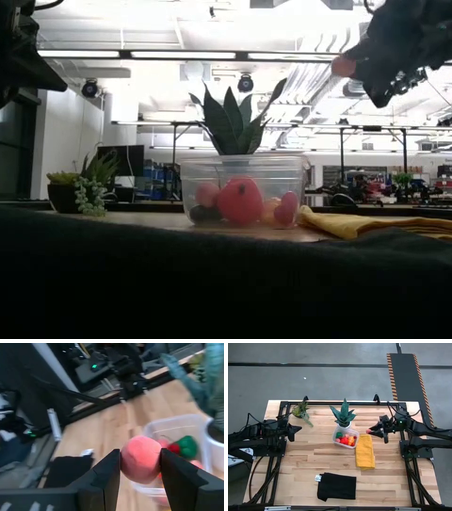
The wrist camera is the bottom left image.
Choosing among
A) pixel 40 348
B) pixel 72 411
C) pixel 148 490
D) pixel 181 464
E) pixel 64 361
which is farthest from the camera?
pixel 64 361

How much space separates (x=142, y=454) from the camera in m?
0.10

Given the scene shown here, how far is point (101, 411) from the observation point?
0.73 metres

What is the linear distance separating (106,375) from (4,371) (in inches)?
91.51

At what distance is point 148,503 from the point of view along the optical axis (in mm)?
308

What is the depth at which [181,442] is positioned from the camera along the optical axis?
0.32m

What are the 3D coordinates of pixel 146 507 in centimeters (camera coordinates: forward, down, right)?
(30.4, 15.8, 6.7)

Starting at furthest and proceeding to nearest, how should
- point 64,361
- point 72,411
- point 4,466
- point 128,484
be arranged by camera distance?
point 64,361 → point 4,466 → point 72,411 → point 128,484

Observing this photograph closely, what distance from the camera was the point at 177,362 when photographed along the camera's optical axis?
0.823 feet

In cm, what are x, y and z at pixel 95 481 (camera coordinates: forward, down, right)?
(6.4, 2.2, -0.6)

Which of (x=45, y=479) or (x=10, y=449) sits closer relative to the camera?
(x=45, y=479)

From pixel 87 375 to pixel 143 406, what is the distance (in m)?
0.68

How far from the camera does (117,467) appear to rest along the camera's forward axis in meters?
0.09

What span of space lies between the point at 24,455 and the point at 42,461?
0.71m

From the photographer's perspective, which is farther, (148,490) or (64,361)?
(64,361)

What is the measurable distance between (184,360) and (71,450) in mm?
662

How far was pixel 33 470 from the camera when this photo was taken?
6.465 feet

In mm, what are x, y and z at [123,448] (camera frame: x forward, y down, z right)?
(106, 15, 8)

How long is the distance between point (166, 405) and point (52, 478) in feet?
1.42

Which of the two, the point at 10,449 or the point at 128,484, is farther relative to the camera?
the point at 10,449

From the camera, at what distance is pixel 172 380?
0.65 metres

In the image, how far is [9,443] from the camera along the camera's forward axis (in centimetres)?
192.1

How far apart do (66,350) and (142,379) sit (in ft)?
9.98
